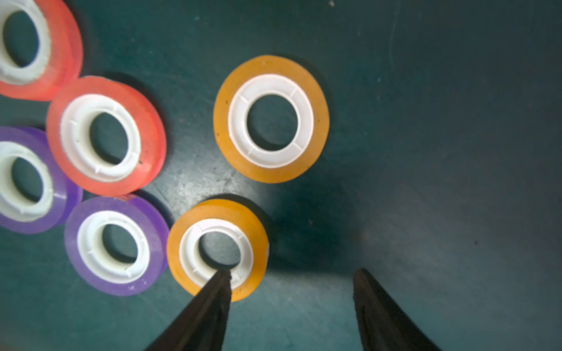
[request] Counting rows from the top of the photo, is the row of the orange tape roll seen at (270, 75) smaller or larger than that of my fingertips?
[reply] The row number is smaller for the orange tape roll seen at (270, 75).
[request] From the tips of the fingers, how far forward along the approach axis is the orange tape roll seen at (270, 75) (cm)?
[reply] 3.9 cm along the approach axis.
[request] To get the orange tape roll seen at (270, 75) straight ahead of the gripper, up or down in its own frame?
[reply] It's up in the gripper's frame.
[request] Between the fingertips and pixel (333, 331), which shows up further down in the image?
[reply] Pixel (333, 331) is further down in the image.
